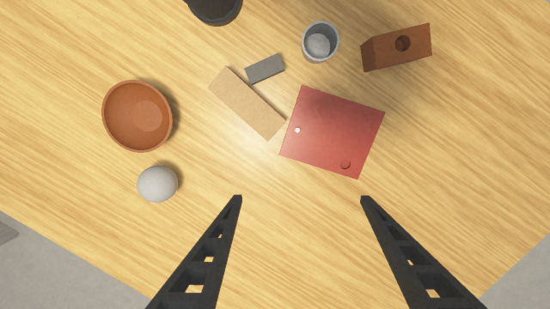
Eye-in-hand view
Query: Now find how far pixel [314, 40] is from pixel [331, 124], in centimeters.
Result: About 14.1 centimeters
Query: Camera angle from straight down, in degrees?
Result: About 13°
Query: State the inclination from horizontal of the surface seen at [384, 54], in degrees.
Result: About 0°
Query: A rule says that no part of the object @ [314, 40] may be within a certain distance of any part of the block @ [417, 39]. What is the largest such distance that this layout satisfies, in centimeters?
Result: About 4.3 centimeters
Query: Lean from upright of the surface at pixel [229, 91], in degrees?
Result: About 90°
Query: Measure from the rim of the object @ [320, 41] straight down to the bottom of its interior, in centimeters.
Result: About 4.7 centimeters
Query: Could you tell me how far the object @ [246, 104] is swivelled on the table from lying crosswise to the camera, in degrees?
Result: About 42°
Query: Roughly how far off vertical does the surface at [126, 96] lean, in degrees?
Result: About 48°
